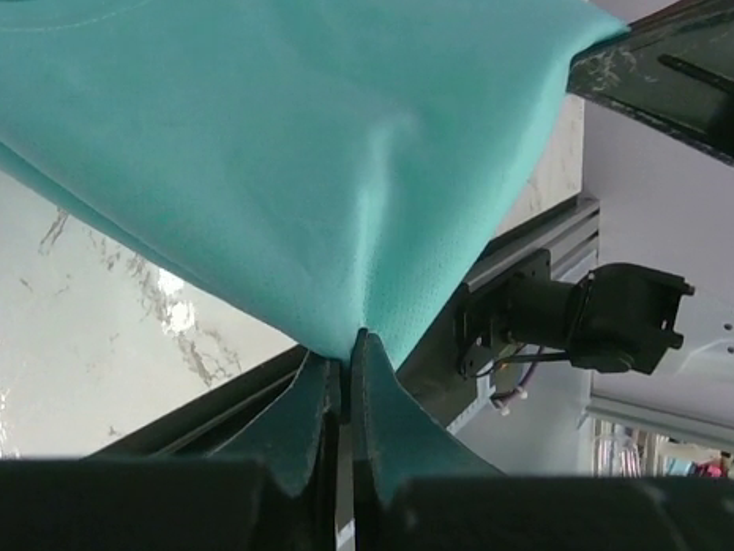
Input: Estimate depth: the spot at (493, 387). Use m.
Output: ~0.605 m
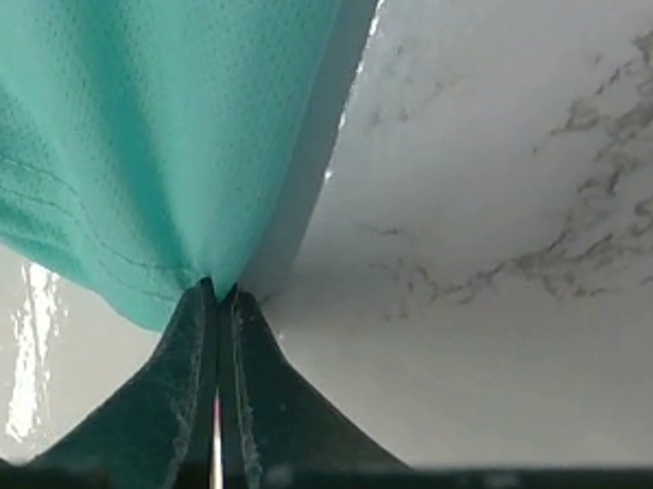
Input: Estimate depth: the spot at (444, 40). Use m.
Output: ~0.121 m
